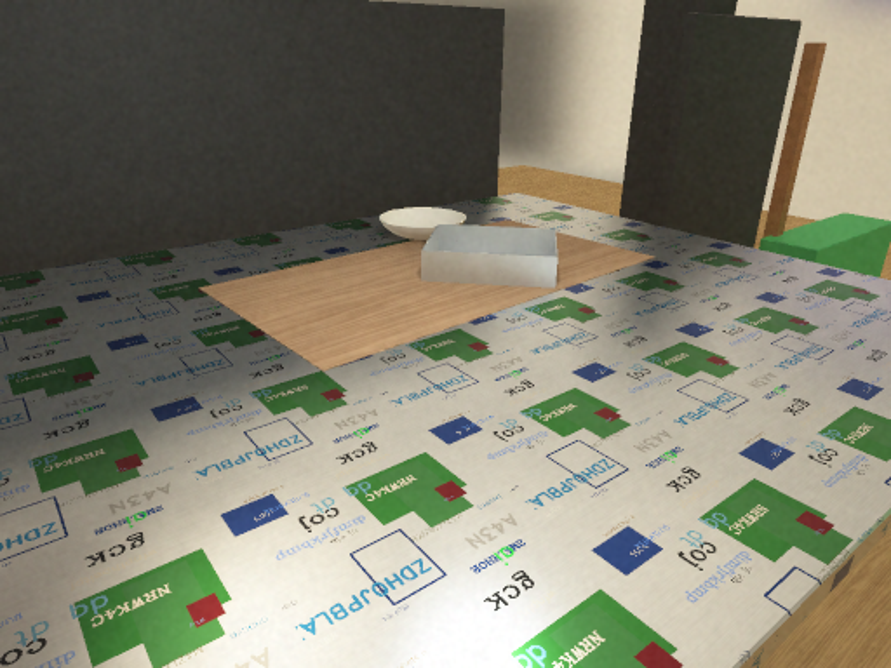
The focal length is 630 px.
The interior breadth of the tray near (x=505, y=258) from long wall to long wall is 6.3 in.
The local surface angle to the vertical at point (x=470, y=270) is 0°.
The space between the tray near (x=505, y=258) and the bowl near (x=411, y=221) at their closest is 1.1 in.
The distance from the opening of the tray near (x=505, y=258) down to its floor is 1.8 in.
